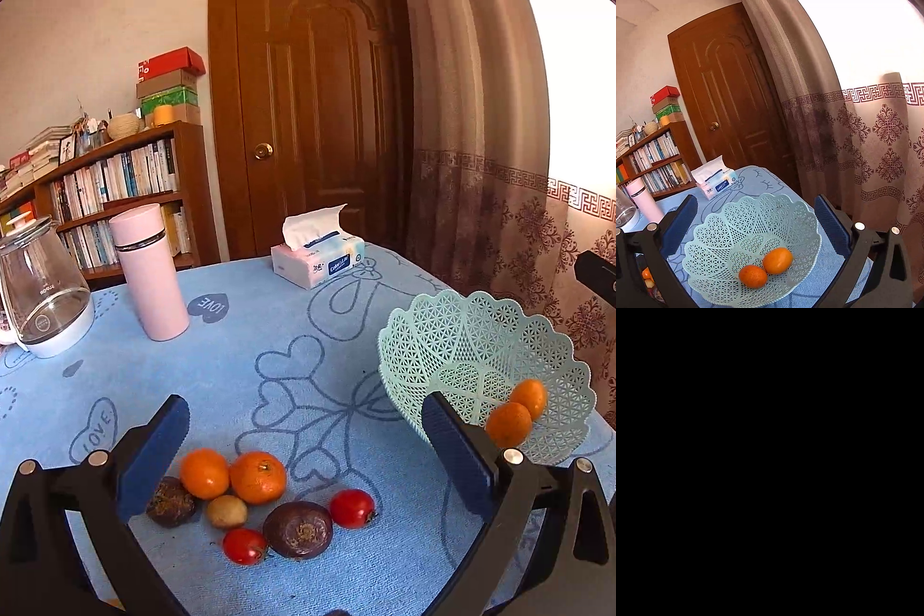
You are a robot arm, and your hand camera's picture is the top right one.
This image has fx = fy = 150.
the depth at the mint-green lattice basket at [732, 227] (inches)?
10.2 inches.
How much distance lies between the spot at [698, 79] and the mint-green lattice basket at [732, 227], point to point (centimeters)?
124.6 centimeters.
